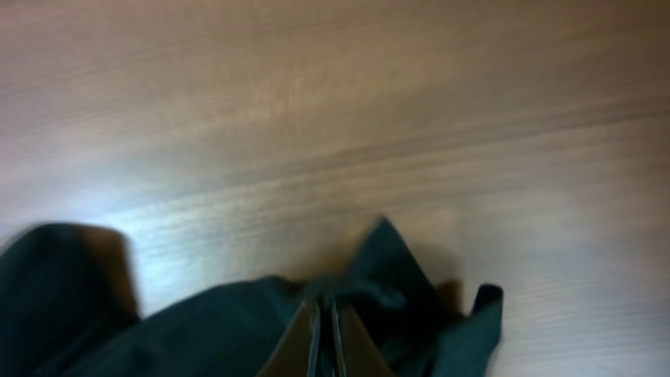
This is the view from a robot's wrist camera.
distance from camera to the point at (596, 361): 25.5 centimetres.
measured depth of the point at (198, 155): 30.0 centimetres.
distance camera to the point at (535, 347): 25.9 centimetres.
